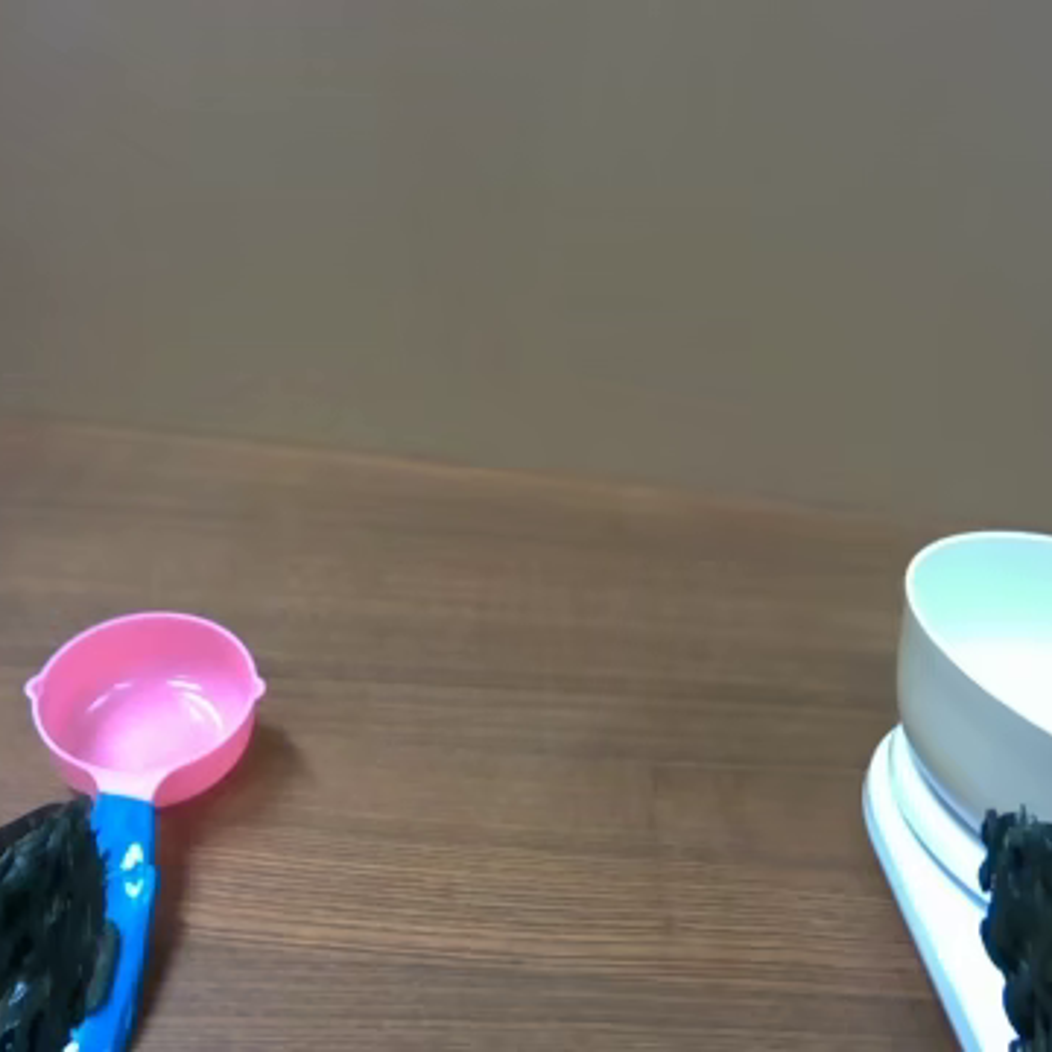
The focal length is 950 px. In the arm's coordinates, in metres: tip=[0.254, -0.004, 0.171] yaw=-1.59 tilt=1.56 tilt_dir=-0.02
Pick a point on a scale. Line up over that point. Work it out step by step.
Scale: pixel (930, 848)
Where the gripper would land: below the image
Offset right in the image ≈ 0.151 m
Offset up in the image ≈ 0.177 m
Image right, in the arm's axes = (cos(yaw), sin(yaw)) = (cos(-1.59), sin(-1.59)) = (-0.019, -1.000)
Image up, in the arm's axes = (-sin(yaw), cos(yaw)) = (1.000, -0.019)
Move = offset right × image right + offset up × image up = 0.151 × (-0.019, -1.000) + 0.177 × (1.000, -0.019) = (0.174, -0.154) m
Target = tip + move = (0.254, -0.004) + (0.174, -0.154) = (0.428, -0.158) m
Distance to move = √(0.174² + (-0.154)²) = 0.232 m
Lined up before moving (within 0.02 m)? 0.232 ≥ 0.02, so no
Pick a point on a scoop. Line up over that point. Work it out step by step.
Scoop: pixel (144, 691)
Where the gripper would land: below the image
Offset right in the image ≈ -0.141 m
Offset up in the image ≈ 0.226 m
Image right, in the arm's axes = (cos(yaw), sin(yaw)) = (cos(-1.59), sin(-1.59)) = (-0.019, -1.000)
Image up, in the arm's axes = (-sin(yaw), cos(yaw)) = (1.000, -0.019)
Move = offset right × image right + offset up × image up = -0.141 × (-0.019, -1.000) + 0.226 × (1.000, -0.019) = (0.229, 0.137) m
Target = tip + move = (0.254, -0.004) + (0.229, 0.137) = (0.483, 0.133) m
Distance to move = √(0.229² + 0.137²) = 0.267 m
Lined up before moving (within 0.02 m)? 0.267 ≥ 0.02, so no
